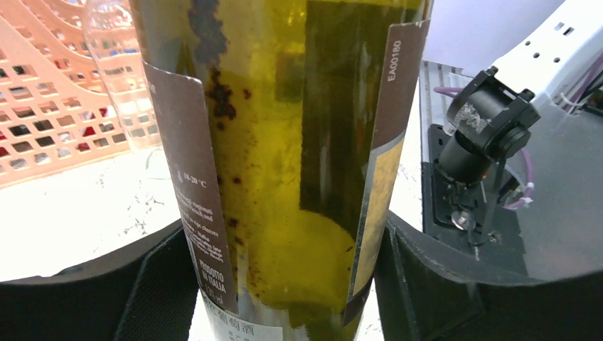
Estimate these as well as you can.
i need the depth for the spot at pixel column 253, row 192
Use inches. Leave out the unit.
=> 2.7
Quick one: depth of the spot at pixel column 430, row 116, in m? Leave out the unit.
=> 0.538
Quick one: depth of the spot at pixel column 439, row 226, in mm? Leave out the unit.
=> 387
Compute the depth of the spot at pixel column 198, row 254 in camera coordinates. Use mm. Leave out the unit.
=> 90
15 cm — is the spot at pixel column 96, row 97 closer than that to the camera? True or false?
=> false
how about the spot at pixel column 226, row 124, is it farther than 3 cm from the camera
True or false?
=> true
